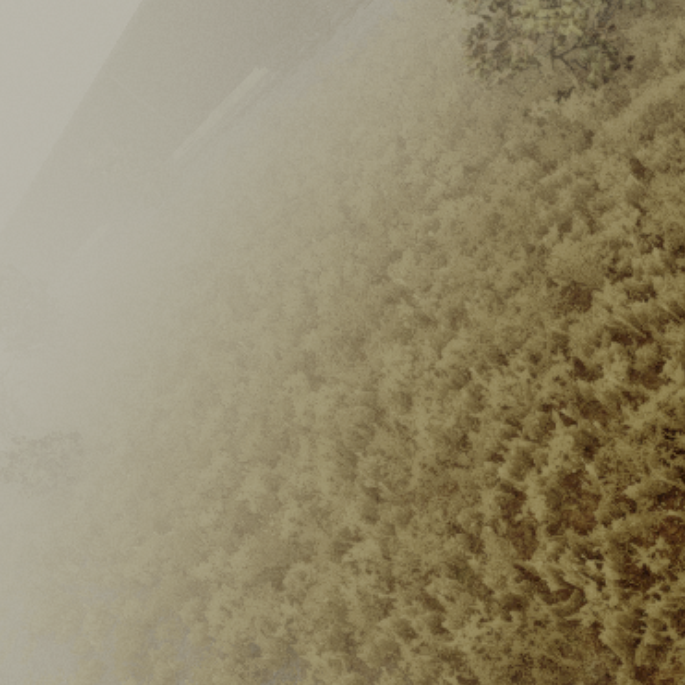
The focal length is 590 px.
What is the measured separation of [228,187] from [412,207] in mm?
13557

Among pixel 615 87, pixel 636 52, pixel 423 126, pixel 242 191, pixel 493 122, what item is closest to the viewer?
pixel 636 52

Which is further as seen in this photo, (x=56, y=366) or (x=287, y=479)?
(x=56, y=366)

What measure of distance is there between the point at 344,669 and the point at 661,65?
327 inches

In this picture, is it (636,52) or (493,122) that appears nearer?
(636,52)

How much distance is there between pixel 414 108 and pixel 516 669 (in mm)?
10895

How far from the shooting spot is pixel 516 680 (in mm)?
4954

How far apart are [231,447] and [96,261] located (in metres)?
30.1

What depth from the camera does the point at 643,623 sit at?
14.5 ft

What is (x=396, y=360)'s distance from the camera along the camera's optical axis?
827cm

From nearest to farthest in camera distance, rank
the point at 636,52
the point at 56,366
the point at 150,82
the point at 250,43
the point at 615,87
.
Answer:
the point at 636,52
the point at 615,87
the point at 250,43
the point at 150,82
the point at 56,366

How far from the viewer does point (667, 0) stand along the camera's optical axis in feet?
26.1

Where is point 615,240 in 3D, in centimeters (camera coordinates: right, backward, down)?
(312, -660, -114)

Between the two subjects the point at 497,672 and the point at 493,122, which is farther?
the point at 493,122

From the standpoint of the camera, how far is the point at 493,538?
562cm

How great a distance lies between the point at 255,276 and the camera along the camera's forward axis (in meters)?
14.8

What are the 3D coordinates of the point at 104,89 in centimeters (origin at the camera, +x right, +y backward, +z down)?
(-957, -2572, -1019)

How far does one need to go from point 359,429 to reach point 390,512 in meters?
1.47

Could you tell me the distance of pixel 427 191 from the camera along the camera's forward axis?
35.1ft

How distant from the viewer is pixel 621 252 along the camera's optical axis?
21.0 ft

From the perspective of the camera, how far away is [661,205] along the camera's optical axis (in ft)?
20.4

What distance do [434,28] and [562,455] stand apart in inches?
478

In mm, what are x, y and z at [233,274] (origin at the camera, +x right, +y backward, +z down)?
(-2858, -16311, -1774)
